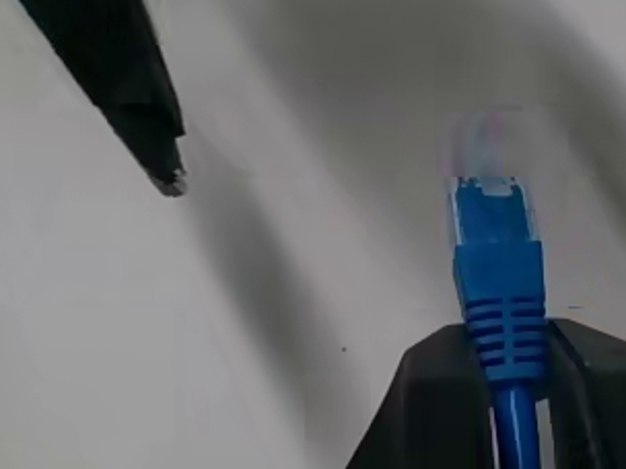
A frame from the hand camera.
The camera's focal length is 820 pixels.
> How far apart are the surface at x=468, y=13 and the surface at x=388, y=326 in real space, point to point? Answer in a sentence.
The direct distance between the surface at x=468, y=13 and the surface at x=388, y=326 works out to 9.6 centimetres.
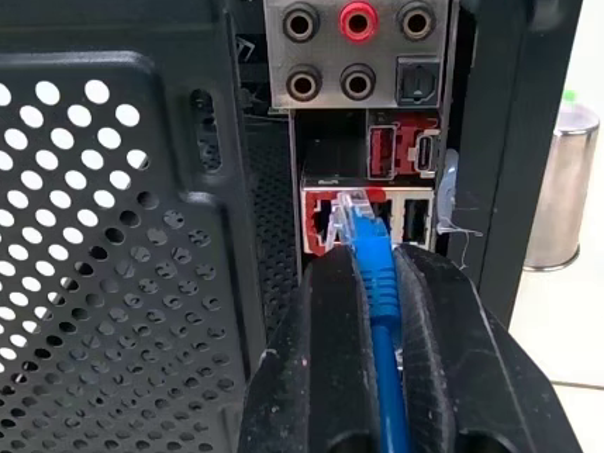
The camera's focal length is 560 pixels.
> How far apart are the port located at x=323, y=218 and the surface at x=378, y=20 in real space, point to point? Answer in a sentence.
The direct distance between the port located at x=323, y=218 and the surface at x=378, y=20 works out to 4.9 centimetres.
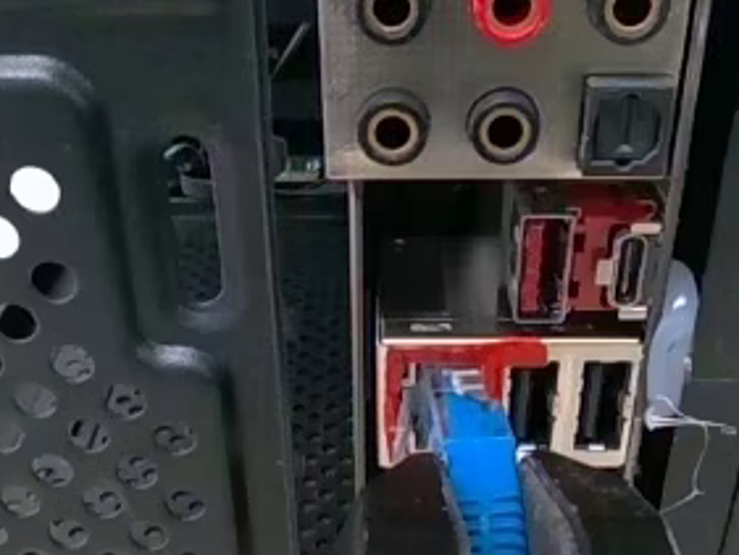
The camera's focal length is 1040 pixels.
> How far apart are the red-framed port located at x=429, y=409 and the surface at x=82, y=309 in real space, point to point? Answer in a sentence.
The direct distance between the red-framed port located at x=429, y=409 and the surface at x=82, y=309 works out to 4.3 centimetres.
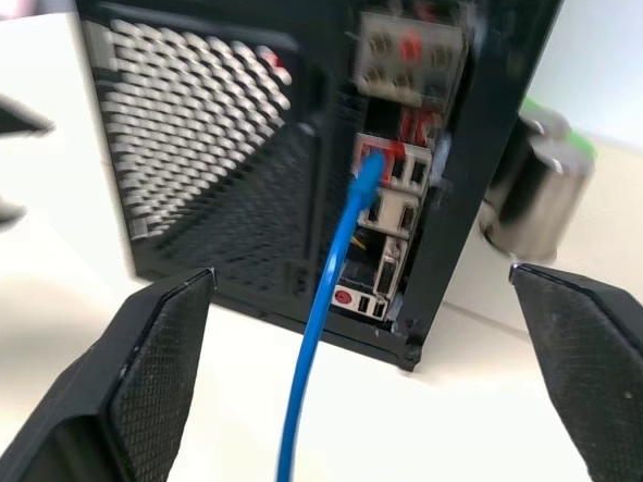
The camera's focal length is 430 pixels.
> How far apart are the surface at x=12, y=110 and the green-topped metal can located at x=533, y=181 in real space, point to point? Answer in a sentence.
The direct distance between the surface at x=12, y=110 and the green-topped metal can located at x=533, y=181 works out to 32.5 centimetres.
